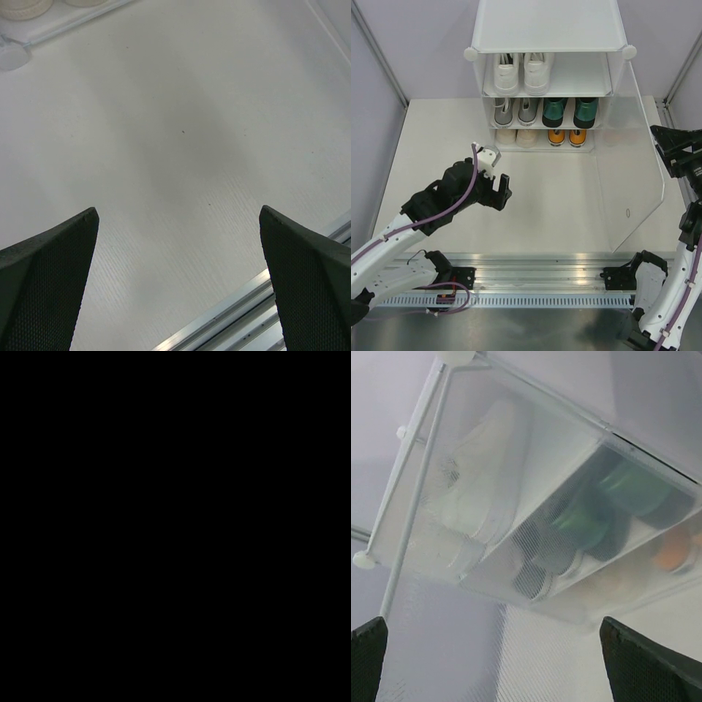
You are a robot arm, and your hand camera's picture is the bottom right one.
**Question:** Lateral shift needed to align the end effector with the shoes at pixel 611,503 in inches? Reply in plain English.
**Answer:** Looks like 5.7 inches to the right.

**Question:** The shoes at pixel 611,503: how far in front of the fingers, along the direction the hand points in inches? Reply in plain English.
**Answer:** 10.8 inches more.

